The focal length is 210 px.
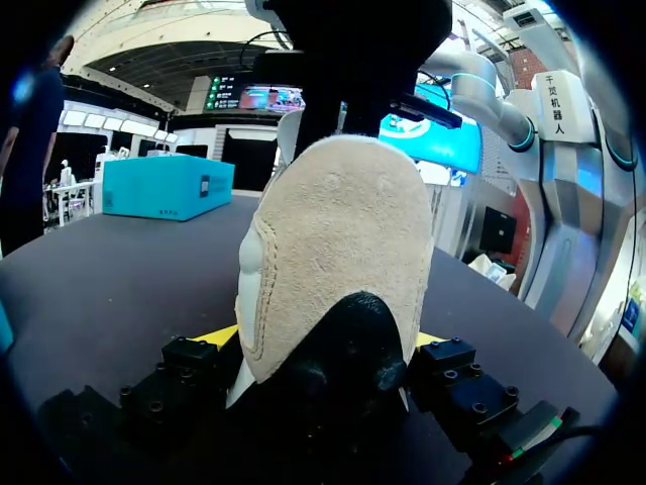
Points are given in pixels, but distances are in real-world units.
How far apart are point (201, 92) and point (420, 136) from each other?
6743 mm

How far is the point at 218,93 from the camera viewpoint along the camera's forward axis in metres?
4.499

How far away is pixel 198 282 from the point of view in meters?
0.187

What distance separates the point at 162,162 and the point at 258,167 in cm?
509.6

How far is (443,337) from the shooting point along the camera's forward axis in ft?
0.529

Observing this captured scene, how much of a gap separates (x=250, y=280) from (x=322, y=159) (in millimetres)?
41

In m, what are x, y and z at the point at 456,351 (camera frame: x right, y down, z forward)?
(0.053, 0.041, 0.064)

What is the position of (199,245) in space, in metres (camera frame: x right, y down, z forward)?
(-0.182, -0.004, 0.282)

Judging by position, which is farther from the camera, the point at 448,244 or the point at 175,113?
the point at 175,113

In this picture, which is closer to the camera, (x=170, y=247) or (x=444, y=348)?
(x=444, y=348)

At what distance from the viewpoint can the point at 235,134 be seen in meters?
4.890

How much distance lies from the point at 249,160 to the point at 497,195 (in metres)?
5.157

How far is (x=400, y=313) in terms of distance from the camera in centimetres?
6.2

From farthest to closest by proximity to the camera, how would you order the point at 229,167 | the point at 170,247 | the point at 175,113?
the point at 175,113 > the point at 229,167 > the point at 170,247

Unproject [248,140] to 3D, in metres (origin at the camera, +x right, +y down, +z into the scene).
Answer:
(-1.848, -2.719, 4.753)

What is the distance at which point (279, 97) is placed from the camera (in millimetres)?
4596

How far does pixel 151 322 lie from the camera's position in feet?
0.377

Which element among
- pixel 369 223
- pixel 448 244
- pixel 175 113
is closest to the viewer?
pixel 369 223

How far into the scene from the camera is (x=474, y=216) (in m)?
1.455

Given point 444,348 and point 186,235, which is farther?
point 186,235

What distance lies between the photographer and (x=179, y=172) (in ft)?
1.140

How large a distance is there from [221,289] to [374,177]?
18.2cm

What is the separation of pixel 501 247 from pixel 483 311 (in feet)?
6.272
